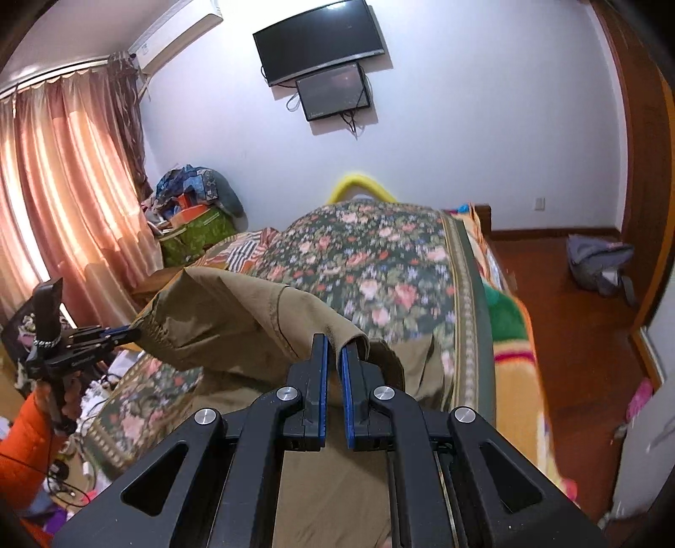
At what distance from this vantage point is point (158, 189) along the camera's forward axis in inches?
65.24

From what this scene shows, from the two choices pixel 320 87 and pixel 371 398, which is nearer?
pixel 371 398

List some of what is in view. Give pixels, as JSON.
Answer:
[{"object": "grey bag", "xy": [599, 261]}, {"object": "pants", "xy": [253, 315]}]

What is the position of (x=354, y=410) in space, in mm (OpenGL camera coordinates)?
(8, -42, -76)

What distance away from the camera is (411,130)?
1285 millimetres

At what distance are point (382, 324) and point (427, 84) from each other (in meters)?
1.422

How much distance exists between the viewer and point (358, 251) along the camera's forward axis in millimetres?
700

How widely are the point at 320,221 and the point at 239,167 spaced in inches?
47.78

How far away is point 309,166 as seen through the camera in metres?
1.586

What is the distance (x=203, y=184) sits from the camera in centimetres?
159.3

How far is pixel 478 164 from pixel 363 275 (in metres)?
1.308

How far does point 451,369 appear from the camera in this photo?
13.45 inches

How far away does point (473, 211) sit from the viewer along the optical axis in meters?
0.863

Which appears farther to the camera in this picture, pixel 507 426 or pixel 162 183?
pixel 162 183

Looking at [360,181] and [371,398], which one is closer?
[371,398]

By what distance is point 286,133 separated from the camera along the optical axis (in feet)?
4.871

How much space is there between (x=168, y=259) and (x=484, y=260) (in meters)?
2.028

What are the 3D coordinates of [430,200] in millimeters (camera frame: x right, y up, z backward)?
(640, 501, -1511)
